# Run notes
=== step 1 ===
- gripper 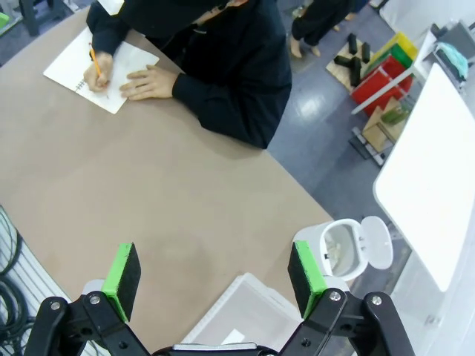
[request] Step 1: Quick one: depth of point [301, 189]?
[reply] 70.2cm.
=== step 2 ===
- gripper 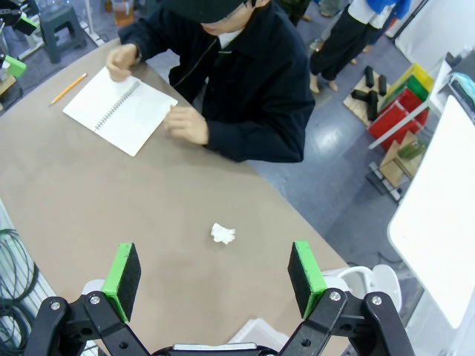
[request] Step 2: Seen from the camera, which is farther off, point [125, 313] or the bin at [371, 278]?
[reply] The bin at [371, 278].
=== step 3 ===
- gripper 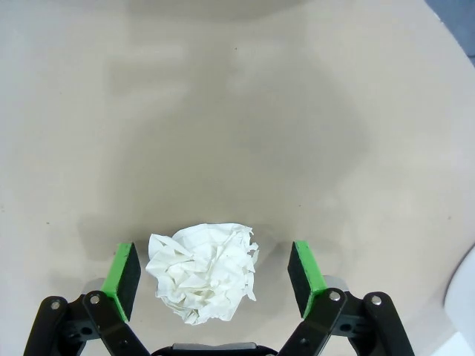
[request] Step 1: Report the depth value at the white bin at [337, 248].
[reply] 63.9cm.
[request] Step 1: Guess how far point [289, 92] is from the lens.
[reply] 62.2cm.
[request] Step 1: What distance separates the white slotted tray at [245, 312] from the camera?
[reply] 58.3cm.
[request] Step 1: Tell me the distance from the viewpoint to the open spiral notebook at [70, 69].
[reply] 59.8cm.
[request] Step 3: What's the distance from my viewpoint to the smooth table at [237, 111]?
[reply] 11.7cm.
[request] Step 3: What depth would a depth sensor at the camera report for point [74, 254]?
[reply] 14.1cm.
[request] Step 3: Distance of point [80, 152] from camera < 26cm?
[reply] Yes.
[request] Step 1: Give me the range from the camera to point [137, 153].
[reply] 60.6cm.
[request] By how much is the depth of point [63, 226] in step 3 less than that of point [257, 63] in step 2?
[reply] 50.0cm.
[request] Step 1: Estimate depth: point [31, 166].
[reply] 52.1cm.
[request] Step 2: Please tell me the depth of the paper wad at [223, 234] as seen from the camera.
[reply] 63.4cm.
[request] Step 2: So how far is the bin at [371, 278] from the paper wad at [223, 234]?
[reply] 36.4cm.
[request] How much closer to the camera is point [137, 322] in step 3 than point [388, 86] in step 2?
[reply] 226.7cm.
